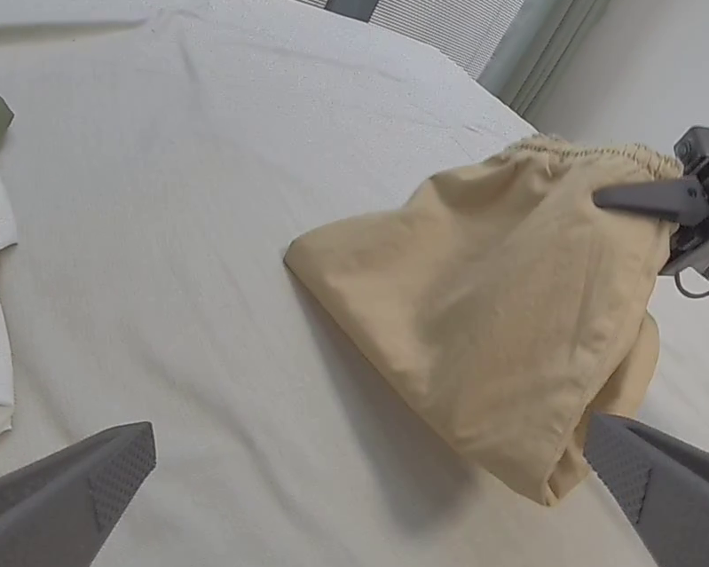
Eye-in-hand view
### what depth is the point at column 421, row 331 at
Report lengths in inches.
11.2

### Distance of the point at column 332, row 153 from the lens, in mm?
516

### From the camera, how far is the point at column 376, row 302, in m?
0.304

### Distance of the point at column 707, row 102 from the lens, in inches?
56.9

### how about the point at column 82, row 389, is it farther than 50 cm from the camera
No.

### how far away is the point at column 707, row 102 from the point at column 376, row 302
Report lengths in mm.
1935

